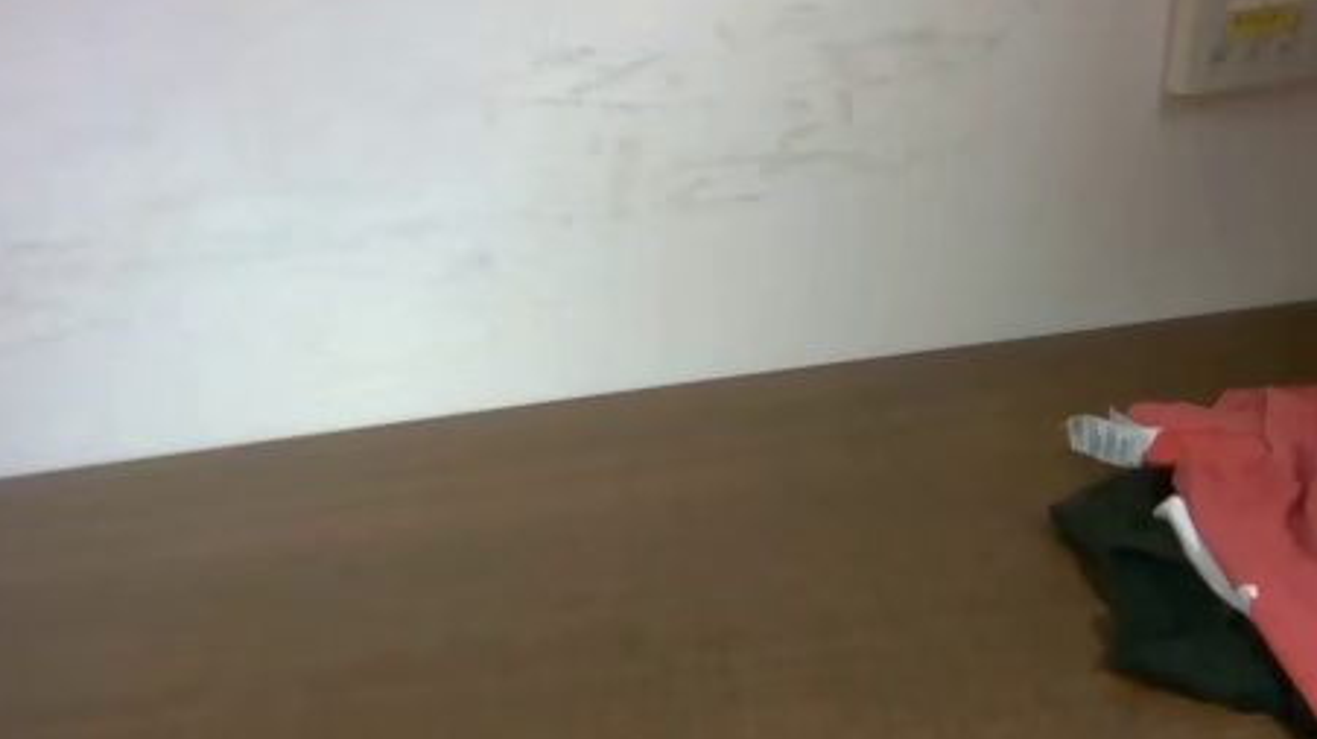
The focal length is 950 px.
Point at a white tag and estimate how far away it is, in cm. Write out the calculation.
Pixel: (1105, 436)
Edges: (1070, 421), (1146, 452)
Apparent size = √((1146 − 1070)² + (452 − 421)²) = 82 px
Real size ≈ 4.2 cm
Distance from the camera = focal length × real size ÷ apparent size = 950 × 4.2 ÷ 82 = 48.7 cm
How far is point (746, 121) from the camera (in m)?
0.55
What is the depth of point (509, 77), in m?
0.53
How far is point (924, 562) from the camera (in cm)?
41.9
